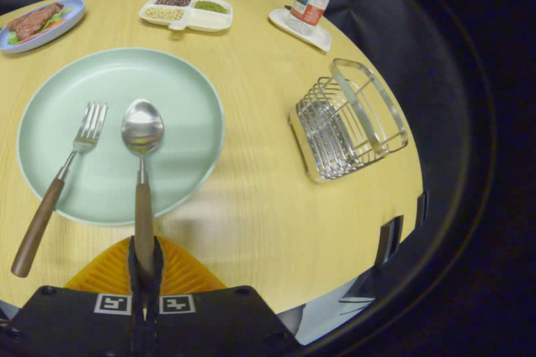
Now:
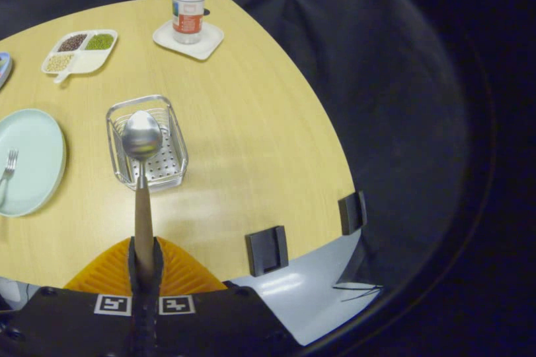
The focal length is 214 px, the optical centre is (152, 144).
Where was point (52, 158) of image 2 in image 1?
[185, 121]
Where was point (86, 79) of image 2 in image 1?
[206, 37]
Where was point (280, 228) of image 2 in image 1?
[400, 215]
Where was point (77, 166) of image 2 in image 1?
[229, 139]
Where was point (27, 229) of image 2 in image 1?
hidden
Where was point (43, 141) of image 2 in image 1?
[163, 96]
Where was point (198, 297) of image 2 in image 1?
on the gripper
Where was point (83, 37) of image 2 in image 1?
out of view
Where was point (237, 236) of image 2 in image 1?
[377, 226]
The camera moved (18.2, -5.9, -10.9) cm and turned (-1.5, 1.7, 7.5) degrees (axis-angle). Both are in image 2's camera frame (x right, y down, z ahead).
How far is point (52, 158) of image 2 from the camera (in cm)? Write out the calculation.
Match in image 1: (185, 121)
Lens distortion: too large to triangulate
Estimated depth ~ 31.3 cm
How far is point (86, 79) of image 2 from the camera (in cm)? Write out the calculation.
Match in image 1: (206, 37)
Lens distortion: too large to triangulate
Estimated depth ~ 38.7 cm
